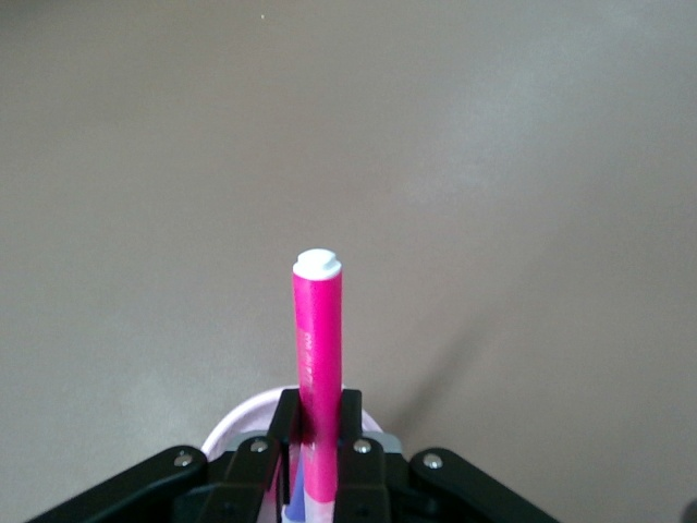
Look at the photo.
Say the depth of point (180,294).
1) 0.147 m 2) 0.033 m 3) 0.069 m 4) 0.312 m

4

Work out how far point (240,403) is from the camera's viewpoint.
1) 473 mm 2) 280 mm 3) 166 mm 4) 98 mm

2

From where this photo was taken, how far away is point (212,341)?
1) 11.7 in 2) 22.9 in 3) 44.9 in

1

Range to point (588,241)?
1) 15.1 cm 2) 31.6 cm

2

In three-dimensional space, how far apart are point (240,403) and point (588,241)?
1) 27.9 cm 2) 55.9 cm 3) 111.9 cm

1

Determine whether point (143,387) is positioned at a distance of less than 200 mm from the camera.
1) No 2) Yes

1

